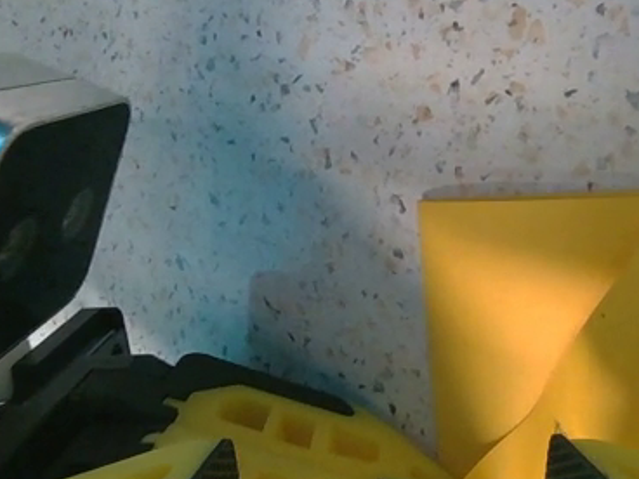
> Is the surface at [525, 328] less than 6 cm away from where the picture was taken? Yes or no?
no
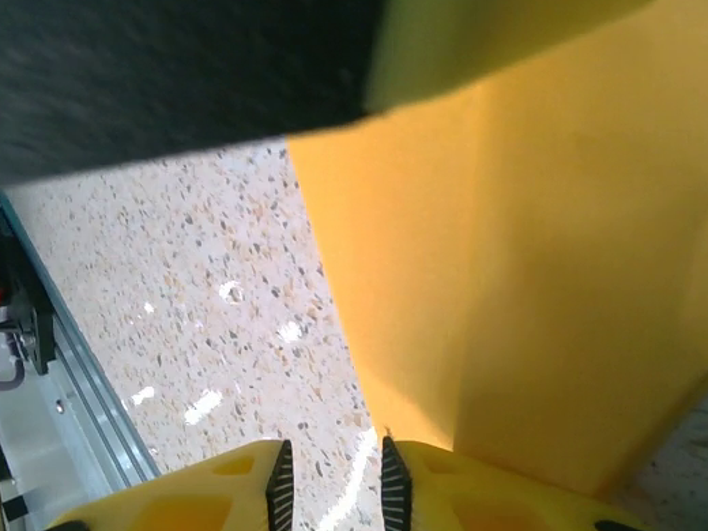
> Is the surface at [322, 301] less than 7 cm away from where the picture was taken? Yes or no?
no
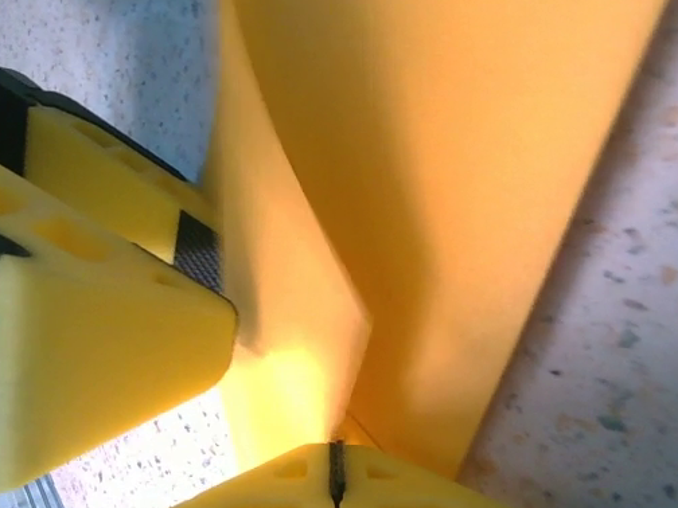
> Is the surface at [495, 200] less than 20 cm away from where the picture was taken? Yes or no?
yes
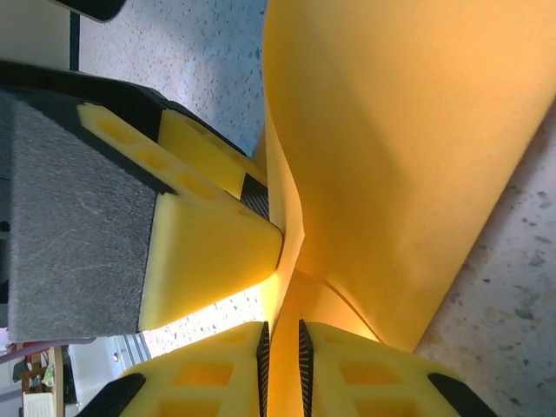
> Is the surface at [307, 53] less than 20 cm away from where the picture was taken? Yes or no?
yes
